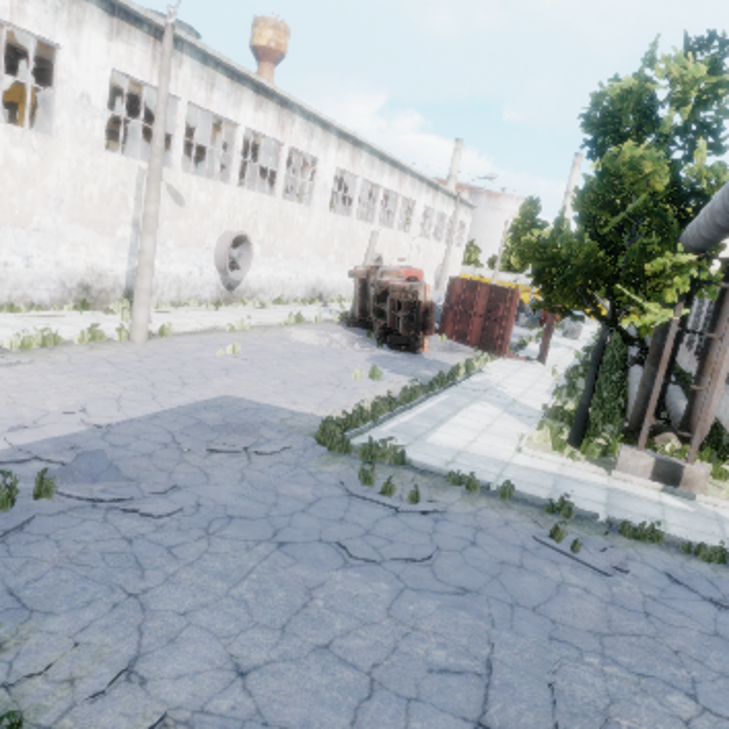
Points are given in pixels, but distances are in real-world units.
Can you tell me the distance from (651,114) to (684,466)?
7.70 metres

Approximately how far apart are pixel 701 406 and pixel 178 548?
446 inches

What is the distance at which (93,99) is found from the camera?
21.6 m

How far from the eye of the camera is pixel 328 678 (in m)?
5.82

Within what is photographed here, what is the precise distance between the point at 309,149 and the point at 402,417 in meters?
23.5

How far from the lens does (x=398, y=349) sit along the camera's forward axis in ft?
86.9

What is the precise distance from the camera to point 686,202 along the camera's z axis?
14.0m

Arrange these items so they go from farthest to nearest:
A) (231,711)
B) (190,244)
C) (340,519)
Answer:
(190,244) → (340,519) → (231,711)

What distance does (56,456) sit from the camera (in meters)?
9.72

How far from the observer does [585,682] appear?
644cm

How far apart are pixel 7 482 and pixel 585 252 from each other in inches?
465

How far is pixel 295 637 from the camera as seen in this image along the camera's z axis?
6354 mm

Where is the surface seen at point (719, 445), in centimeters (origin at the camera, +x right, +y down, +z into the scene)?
(990, 230, 1830)

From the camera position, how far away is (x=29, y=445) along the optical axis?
391 inches

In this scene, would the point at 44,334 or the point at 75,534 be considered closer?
the point at 75,534

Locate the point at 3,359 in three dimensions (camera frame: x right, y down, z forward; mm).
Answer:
(-8090, -84, 14746)

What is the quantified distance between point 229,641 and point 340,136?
1410 inches

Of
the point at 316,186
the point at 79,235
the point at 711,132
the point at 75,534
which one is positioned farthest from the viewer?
the point at 316,186

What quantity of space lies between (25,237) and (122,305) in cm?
353

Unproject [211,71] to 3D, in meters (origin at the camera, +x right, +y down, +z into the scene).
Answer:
(-6.07, -11.54, 26.64)

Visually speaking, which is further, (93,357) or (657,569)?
(93,357)

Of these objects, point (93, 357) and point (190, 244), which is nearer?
point (93, 357)

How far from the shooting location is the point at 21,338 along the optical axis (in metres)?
16.9
